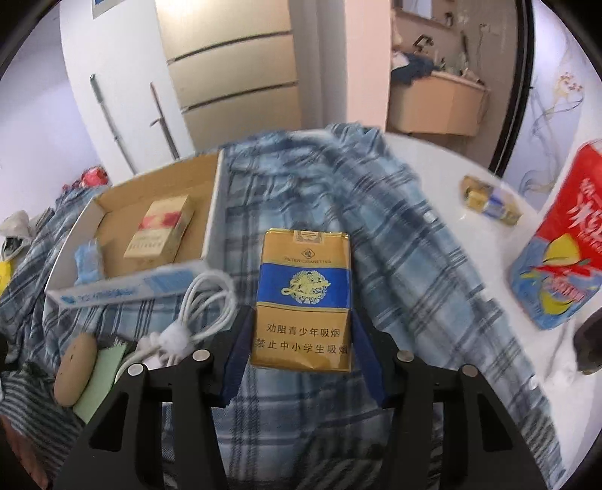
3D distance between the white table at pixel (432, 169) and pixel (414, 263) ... 22 cm
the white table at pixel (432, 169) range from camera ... 29 cm
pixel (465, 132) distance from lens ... 115 cm
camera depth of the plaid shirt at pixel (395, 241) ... 17 cm
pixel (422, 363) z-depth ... 7 cm
